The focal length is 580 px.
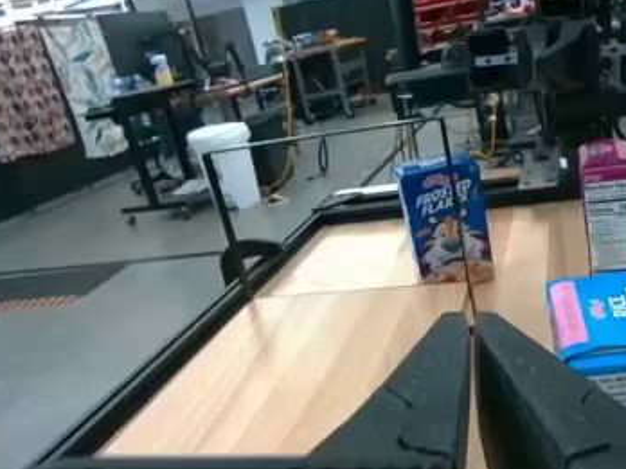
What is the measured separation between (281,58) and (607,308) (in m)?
5.38

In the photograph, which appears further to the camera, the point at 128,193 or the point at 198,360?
the point at 128,193

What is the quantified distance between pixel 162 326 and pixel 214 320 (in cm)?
243.0

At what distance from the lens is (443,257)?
53.5cm

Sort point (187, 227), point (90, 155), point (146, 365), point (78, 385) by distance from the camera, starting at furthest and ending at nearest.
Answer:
1. point (90, 155)
2. point (187, 227)
3. point (78, 385)
4. point (146, 365)

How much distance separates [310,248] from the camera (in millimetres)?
759

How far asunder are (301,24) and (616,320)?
5605mm

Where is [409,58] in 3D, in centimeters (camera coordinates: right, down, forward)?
(21.0, -38.1, 124.3)

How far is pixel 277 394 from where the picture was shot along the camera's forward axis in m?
0.38

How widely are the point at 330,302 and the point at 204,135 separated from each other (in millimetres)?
4160

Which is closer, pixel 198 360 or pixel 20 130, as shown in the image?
pixel 198 360

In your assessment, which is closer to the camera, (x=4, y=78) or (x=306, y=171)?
(x=306, y=171)

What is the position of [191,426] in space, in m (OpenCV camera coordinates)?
(-0.072, 0.117, 0.372)

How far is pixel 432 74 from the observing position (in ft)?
3.86

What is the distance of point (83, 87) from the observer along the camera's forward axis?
608.8 cm

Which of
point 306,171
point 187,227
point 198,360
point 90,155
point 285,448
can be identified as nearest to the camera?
point 285,448

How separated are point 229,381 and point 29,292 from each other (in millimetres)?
3850

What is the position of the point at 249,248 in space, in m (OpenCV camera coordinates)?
(-0.073, 0.017, 0.727)

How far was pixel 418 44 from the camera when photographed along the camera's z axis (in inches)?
48.85

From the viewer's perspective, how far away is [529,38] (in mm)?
510

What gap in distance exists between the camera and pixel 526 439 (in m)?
0.07

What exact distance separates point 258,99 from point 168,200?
1378 millimetres

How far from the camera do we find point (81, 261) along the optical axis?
425.0 centimetres
